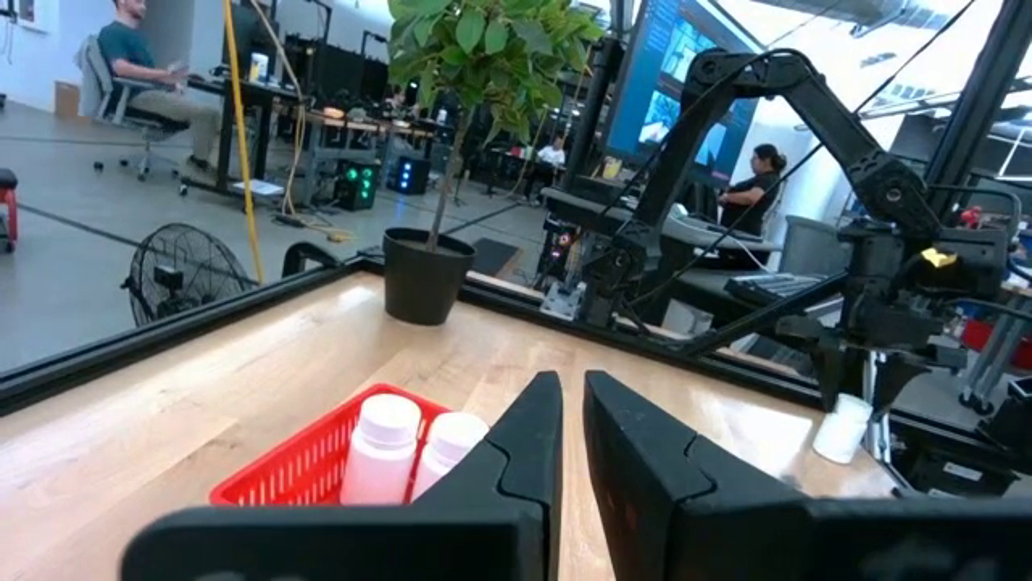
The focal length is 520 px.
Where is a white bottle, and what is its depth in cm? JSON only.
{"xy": [381, 452], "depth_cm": 29.7}
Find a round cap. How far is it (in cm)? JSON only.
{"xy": [389, 418], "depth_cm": 30.4}
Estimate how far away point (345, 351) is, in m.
0.55
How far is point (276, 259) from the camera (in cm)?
303.1
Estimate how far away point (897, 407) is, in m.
0.76
